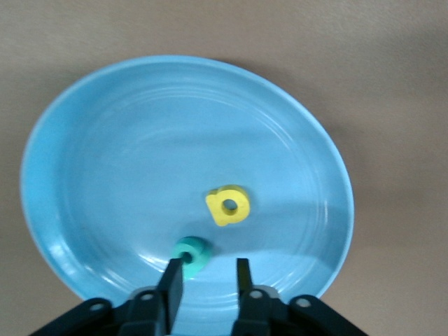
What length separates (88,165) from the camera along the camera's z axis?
169mm

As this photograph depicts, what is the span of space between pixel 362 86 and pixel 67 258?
218 millimetres

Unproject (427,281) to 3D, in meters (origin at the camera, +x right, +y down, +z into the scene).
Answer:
(0.145, 0.080, 0.194)

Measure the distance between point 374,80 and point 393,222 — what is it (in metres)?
0.09

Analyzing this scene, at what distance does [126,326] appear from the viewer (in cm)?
9.1

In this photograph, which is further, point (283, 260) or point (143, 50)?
point (283, 260)

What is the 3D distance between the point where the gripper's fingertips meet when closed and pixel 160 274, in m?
0.06

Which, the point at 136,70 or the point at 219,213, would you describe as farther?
the point at 219,213

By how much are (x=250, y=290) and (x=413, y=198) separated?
12.3cm

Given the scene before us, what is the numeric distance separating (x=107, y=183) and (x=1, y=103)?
8.0 centimetres

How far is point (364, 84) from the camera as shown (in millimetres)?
146

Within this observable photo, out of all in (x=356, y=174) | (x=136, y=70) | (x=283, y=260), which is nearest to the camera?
(x=136, y=70)

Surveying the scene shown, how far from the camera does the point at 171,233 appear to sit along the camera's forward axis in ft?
0.62

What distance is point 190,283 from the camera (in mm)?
204

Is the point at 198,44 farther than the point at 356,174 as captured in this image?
No

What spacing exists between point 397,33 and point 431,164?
78 millimetres

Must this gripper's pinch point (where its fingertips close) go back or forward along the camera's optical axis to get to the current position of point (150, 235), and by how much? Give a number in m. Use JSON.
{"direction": "forward", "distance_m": 0.027}

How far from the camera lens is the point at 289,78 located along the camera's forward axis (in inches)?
5.81

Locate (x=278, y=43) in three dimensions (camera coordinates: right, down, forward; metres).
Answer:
(0.027, -0.067, 0.141)

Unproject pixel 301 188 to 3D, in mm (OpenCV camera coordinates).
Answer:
(46, 11, 165)

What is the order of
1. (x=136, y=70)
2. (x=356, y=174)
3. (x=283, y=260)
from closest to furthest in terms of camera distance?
(x=136, y=70) → (x=356, y=174) → (x=283, y=260)

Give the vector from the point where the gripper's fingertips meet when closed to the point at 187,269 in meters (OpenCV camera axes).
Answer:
(-0.016, 0.006, 0.023)

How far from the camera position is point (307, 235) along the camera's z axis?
17.7cm

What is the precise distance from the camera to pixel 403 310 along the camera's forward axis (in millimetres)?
207

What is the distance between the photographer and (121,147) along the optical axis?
165 millimetres

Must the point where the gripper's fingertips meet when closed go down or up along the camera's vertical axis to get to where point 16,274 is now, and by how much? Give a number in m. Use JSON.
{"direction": "down", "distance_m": 0.024}

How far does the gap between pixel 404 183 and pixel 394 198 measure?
12mm
